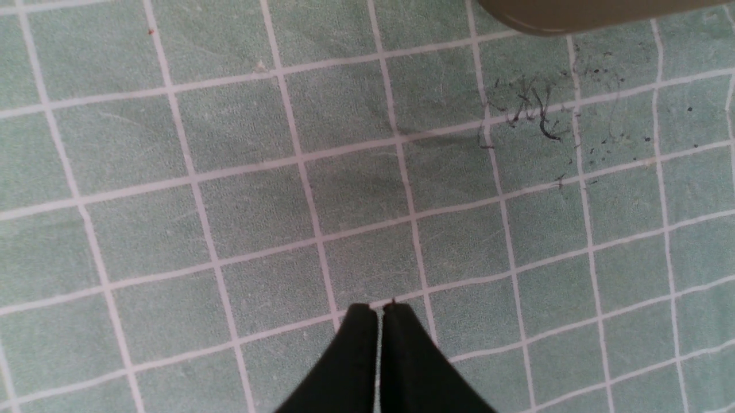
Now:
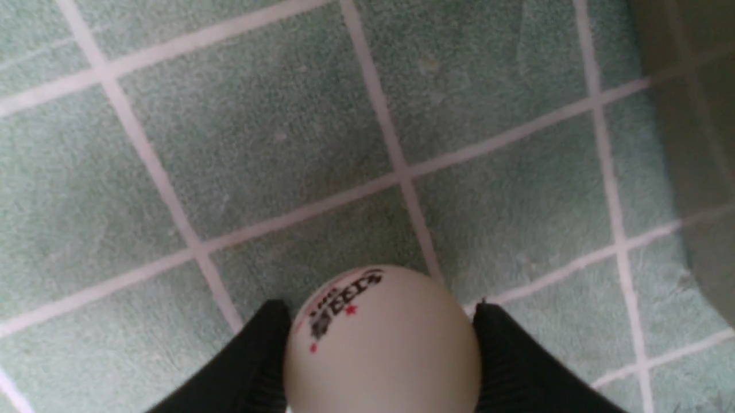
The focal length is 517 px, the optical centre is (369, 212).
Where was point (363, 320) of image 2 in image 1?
out of view
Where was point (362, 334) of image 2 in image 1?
out of view
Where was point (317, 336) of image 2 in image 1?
moved
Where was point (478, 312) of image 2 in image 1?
on the gripper
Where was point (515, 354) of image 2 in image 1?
on the gripper
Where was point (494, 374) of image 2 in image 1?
on the gripper
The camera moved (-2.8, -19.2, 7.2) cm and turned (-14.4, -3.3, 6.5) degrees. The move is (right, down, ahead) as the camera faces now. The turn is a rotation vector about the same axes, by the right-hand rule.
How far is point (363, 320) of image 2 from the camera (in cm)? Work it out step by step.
Match in image 1: out of view, so can't triangulate
Depth by eye ≈ 9.1 cm
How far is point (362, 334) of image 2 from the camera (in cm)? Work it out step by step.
Match in image 1: out of view, so can't triangulate
Depth by eye ≈ 8.9 cm
